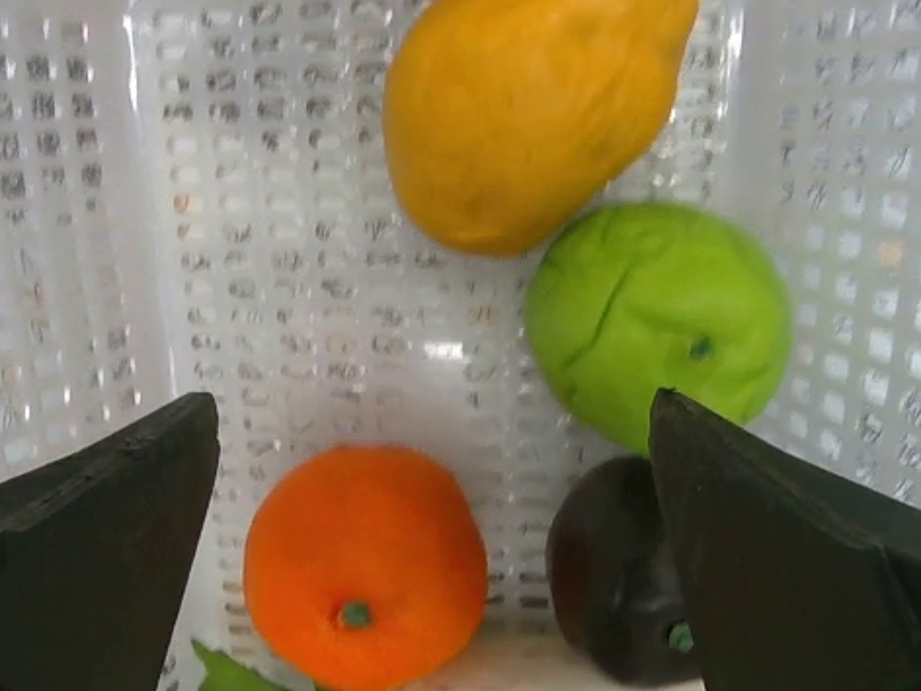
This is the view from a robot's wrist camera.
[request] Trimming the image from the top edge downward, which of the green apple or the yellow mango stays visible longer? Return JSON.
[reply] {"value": "the green apple"}
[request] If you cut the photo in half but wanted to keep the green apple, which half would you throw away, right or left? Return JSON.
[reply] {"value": "left"}
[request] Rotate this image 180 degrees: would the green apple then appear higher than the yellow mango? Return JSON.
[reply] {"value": "yes"}
